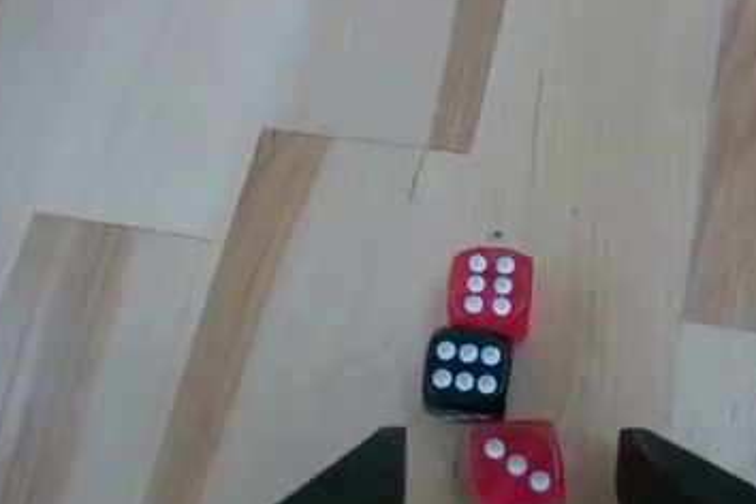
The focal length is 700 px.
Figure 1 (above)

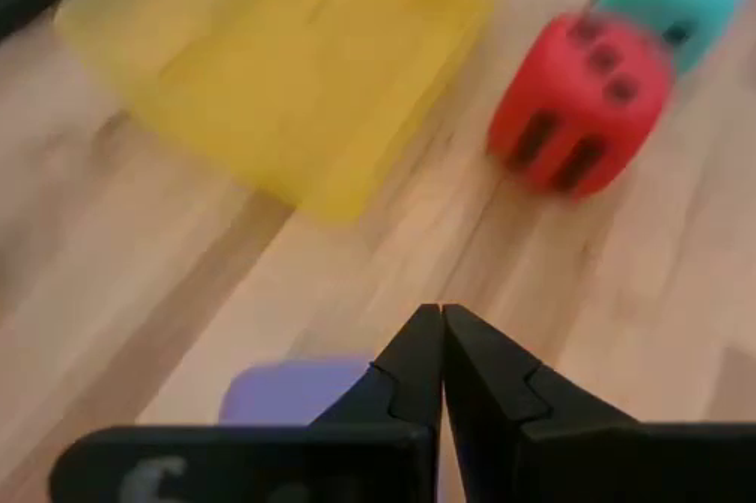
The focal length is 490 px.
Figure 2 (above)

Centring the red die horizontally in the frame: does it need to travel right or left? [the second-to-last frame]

Left

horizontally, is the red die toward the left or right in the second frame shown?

Right

